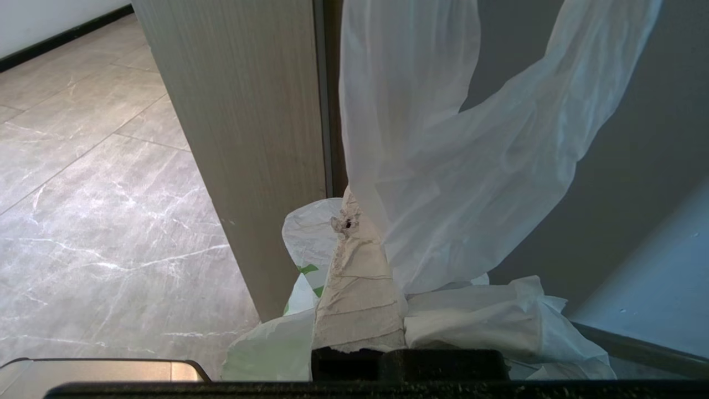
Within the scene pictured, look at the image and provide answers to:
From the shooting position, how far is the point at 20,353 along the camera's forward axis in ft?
2.48

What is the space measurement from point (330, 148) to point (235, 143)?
0.12m

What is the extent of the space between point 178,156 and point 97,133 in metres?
0.36

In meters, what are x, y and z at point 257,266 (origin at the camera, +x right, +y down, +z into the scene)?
(-0.166, 0.111, 0.605)

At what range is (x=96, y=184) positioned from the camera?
1.09 m

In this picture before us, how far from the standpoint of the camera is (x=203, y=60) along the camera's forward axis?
349 millimetres

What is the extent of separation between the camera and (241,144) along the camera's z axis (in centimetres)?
41.5

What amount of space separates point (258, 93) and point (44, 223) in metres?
0.99

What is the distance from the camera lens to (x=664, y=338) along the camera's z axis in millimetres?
696

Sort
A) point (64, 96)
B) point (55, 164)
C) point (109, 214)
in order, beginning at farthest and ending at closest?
point (64, 96), point (55, 164), point (109, 214)

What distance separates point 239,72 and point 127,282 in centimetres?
74.1

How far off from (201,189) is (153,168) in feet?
0.68

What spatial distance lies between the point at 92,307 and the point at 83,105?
97.2 cm

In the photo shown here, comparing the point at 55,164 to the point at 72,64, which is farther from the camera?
the point at 72,64

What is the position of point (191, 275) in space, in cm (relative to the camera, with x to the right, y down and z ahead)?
(-40.0, 18.3, 86.9)

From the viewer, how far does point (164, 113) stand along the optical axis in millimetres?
1360

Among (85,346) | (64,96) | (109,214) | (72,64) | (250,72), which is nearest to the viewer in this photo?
(250,72)

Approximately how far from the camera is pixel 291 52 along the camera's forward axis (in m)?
0.32

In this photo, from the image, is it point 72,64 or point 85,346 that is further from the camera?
point 72,64

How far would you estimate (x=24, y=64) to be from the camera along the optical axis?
5.325ft

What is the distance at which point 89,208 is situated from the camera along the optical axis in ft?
3.34

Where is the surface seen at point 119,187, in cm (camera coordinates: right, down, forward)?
(-71.6, -4.1, 108.0)

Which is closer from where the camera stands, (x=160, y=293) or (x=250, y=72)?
(x=250, y=72)
